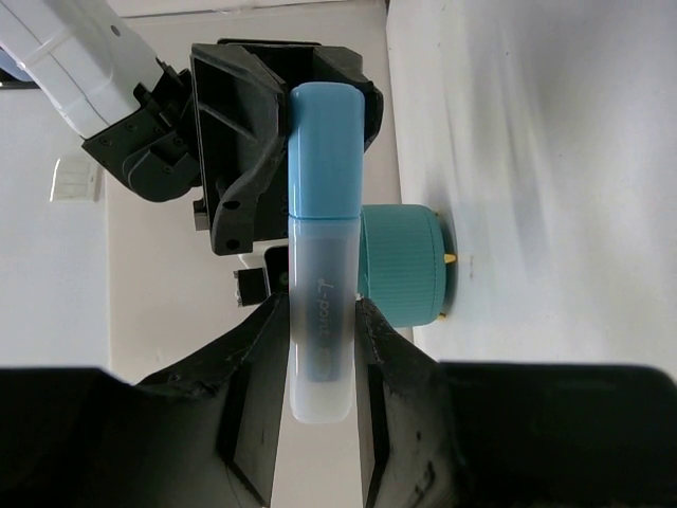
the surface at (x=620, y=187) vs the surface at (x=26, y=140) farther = surface at (x=26, y=140)
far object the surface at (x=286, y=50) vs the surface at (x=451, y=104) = surface at (x=451, y=104)
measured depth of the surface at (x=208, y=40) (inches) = 31.3
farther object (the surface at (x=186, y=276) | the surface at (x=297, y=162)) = surface at (x=186, y=276)
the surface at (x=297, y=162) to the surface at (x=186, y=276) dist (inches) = 24.5
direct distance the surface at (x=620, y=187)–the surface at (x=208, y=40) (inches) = 31.9
